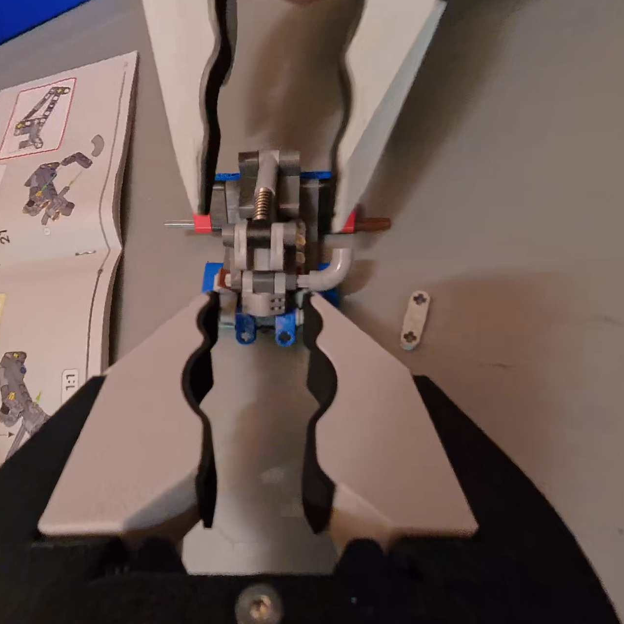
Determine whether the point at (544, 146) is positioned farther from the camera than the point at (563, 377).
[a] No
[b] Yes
[b]

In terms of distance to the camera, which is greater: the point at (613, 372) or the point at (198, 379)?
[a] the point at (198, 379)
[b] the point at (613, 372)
[b]

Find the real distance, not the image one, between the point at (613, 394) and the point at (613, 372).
0.8cm

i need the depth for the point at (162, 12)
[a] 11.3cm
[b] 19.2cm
[a]

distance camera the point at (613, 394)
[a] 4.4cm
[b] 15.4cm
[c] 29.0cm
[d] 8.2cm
[b]

